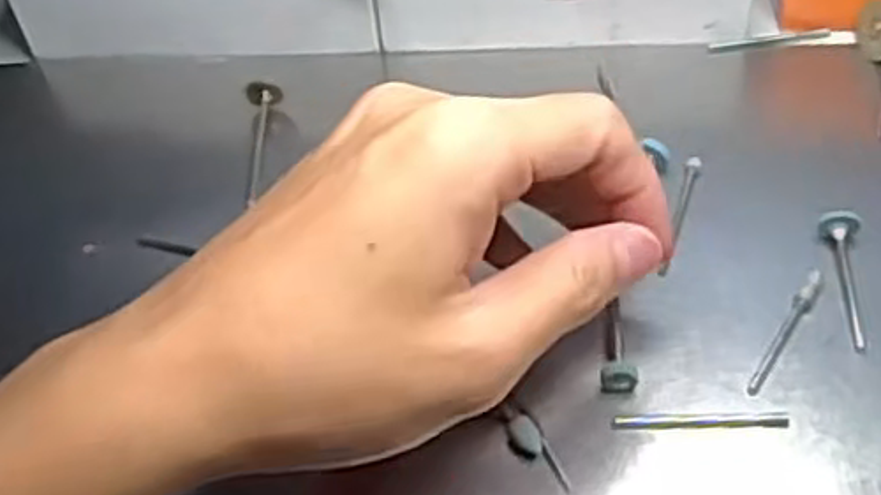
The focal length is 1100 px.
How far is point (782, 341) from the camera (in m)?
0.29
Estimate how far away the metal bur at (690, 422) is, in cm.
28.2
